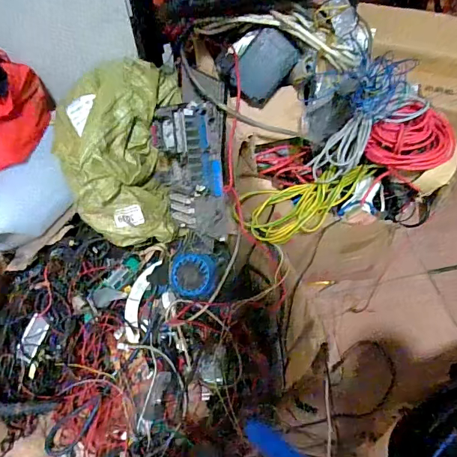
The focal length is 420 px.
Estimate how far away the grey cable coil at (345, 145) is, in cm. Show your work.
Edge pixels: (364, 115), (314, 178)
Actual size ≈ 13.5 cm
Size in pixels = √((364 − 314)² + (178 − 115)²) = 80 px
Depth = focal length × actual size ÷ size in pixels = 420 × 13.5 ÷ 80 = 70.9 cm
